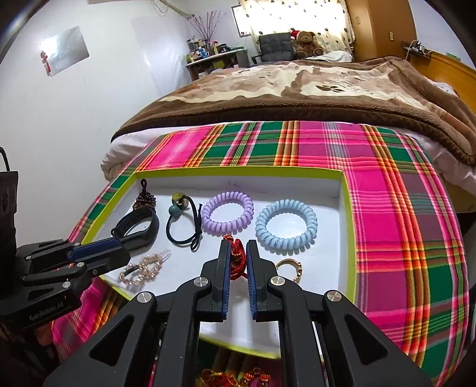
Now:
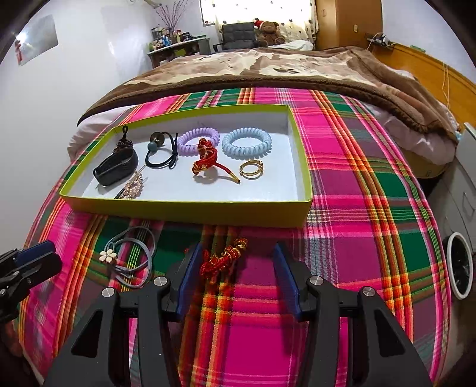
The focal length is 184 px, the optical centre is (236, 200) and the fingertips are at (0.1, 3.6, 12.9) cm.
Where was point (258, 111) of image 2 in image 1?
[304, 176]
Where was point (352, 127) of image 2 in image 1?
[411, 190]
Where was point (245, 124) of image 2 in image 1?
[286, 191]
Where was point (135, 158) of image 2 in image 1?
[155, 223]
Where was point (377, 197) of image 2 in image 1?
[421, 308]
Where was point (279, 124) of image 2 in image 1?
[329, 194]
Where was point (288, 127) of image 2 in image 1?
[340, 200]
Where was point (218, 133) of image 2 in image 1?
[252, 201]
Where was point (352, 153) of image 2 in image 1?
[409, 239]
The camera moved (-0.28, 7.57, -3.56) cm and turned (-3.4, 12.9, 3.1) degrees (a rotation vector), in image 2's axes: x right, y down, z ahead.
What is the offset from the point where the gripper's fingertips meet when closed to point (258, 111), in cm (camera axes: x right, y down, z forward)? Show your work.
Match in image 1: (304, 176)
Lens distortion: too large to triangulate
Estimated depth ≈ 20.8 cm
Right of the camera ≈ 2.7 cm
Down from the camera ≈ -11.0 cm
From the fingertips = (right, down, depth) - fingertips = (2.7, -11.0, 20.8) - (0.1, 3.6, 12.9) = (2.6, -14.6, 7.9) cm
Between the fingers? no
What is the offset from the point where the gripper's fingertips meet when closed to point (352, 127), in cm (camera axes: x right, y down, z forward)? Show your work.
Match in image 1: (411, 190)
Lens distortion: too large to triangulate
Estimated depth ≈ 21.5 cm
Right of the camera ≈ 16.9 cm
Down from the camera ≈ -10.6 cm
From the fingertips = (right, down, depth) - fingertips = (16.9, -10.6, 21.5) - (0.1, 3.6, 12.9) = (16.8, -14.2, 8.6) cm
Between the fingers? no
